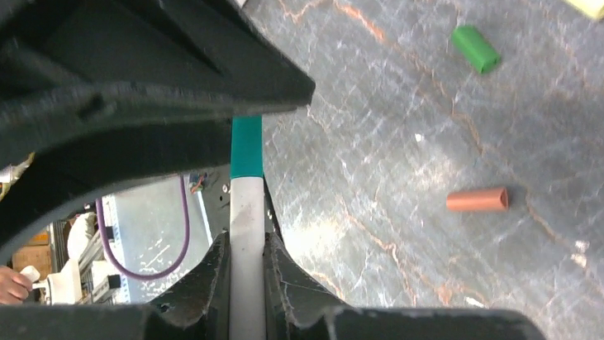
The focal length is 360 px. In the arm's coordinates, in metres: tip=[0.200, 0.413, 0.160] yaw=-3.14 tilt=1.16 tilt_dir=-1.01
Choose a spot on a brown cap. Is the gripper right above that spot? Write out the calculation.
Brown cap: pixel (474, 200)
Spot straight below the gripper: (420, 224)
Gap right in the image ≈ 0.038 m
Gap up in the image ≈ 0.017 m
Image right, in the arm's axes = (cos(yaw), sin(yaw)) = (cos(-3.14), sin(-3.14)) = (-1.000, -0.002)
Image up, in the arm's axes = (-sin(yaw), cos(yaw)) = (0.002, -1.000)
Move = gap right × image right + gap up × image up = 0.038 × (-1.000, -0.002) + 0.017 × (0.002, -1.000) = (-0.038, -0.017) m
New position = tip + move = (0.200, 0.413) + (-0.038, -0.017) = (0.162, 0.396) m
Distance to move = √((-0.038)² + (-0.017)²) = 0.042 m
Lined up (within 0.02 m)? 0.042 ≥ 0.02, so no
